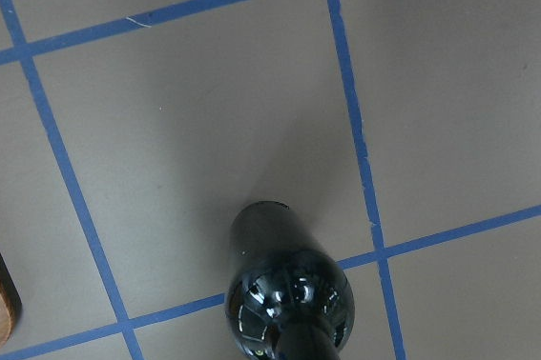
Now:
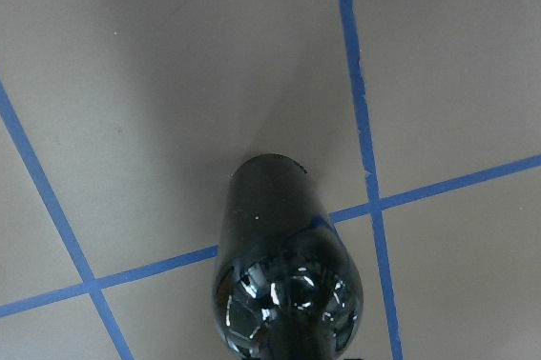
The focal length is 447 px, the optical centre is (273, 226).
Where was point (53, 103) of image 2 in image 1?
[106, 164]
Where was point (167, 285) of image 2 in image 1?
[193, 326]
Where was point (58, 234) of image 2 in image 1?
[100, 277]
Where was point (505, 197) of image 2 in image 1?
[500, 247]
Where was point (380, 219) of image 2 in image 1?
[386, 266]
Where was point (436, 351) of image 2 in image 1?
out of view
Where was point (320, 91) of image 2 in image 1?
[329, 154]
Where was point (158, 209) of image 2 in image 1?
[188, 255]
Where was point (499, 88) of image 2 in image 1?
[485, 150]
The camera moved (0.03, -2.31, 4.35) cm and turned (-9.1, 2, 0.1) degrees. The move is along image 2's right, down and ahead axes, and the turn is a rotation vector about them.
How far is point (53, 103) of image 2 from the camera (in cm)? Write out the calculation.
In image 1: (106, 164)
Lens distortion: small
Corrected for the turn = (106, 164) rotated by (9.1, -2, -0.1) degrees = (81, 88)
Shift in x = 81 − 53 = 28 px
Pixels from centre = 81 − 273 = -192 px
Depth = (focal length × move right − pixels from centre × move ahead) ÷ shift = (447 × 0.03 − (-192) × 4.35) ÷ 28 = (13.41 − (-835.2)) ÷ 28 = 848.61 ÷ 28 = 30.3 cm
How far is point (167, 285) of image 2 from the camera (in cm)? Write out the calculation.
In image 1: (193, 326)
Lens distortion: small
Corrected for the turn = (193, 326) rotated by (9.1, -2, -0.1) degrees = (179, 254)
Shift in y = 254 − 285 = -31 px
Pixels from centre = 254 − 226 = 28 px
Depth = (focal length × move down − pixels from centre × move ahead) ÷ shift = (447 × (-2.31) − 28 × 4.35) ÷ (-31) = (-1032.57 − 121.8) ÷ (-31) = -1154.37 ÷ (-31) = 37.2 cm
